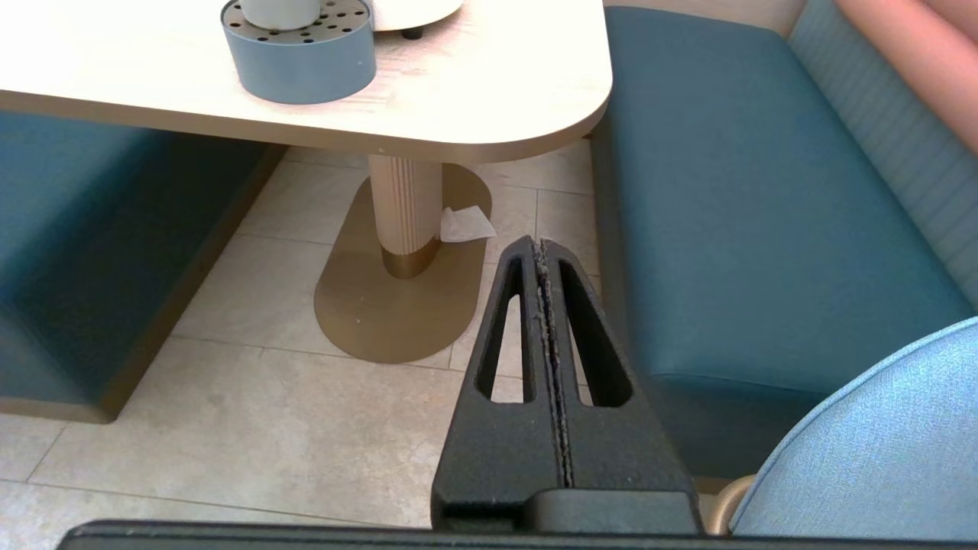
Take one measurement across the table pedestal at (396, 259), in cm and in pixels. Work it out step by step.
True size ≈ 37.9 cm
Opposite edges: (333, 250), (480, 273)
Size in pixels = sqrt((480 - 333)^2 + (273 - 250)^2) = 149 px
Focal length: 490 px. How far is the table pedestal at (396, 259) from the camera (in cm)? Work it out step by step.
Depth = focal length * true size / size in pixels = 490 * 37.9 / 149 = 124.6 cm
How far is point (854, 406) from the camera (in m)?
0.29
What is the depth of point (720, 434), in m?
0.71
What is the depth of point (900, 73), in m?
0.88
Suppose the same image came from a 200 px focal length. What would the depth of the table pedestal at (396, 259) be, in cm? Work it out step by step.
Depth = focal length * true size / size in pixels = 200 * 37.9 / 149 = 50.9 cm
